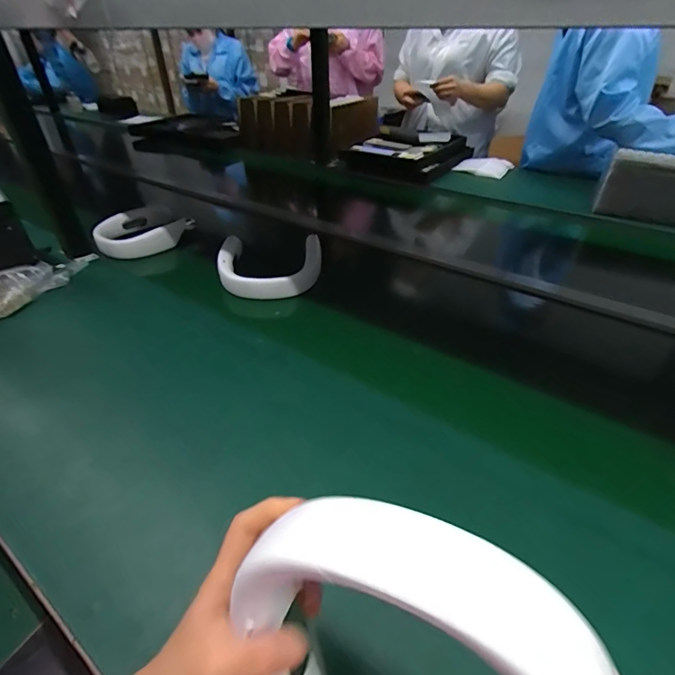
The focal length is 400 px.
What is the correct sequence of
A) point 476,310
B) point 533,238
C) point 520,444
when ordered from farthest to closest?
point 476,310, point 533,238, point 520,444

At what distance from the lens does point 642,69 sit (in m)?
1.111

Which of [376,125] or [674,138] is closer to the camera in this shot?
[674,138]

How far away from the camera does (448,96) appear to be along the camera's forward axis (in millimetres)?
1432

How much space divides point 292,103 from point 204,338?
1.150 metres

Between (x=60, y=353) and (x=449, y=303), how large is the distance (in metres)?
1.754

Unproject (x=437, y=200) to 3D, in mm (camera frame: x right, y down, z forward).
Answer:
(393, -539, 1574)

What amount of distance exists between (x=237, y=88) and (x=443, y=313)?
1.670 meters

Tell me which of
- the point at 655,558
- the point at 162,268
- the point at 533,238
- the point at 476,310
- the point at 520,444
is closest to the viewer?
the point at 655,558

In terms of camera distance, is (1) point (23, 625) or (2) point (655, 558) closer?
(2) point (655, 558)

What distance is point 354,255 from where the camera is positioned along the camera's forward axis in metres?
1.708

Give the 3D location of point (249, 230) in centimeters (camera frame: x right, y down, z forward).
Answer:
(-29.2, -35.4, 132.2)

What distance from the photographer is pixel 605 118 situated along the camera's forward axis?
1109 mm

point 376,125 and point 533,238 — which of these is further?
point 376,125

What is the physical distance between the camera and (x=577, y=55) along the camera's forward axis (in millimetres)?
1169

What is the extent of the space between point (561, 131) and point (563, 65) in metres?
0.185

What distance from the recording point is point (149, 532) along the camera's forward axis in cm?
41.6

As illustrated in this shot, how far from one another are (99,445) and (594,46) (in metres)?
1.519

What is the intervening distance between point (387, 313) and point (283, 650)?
189.3 centimetres

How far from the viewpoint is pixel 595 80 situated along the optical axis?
44.42 inches

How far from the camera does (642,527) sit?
41.2 cm

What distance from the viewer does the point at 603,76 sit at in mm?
1097

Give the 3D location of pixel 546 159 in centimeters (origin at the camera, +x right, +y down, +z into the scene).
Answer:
(71.2, -60.8, 136.5)
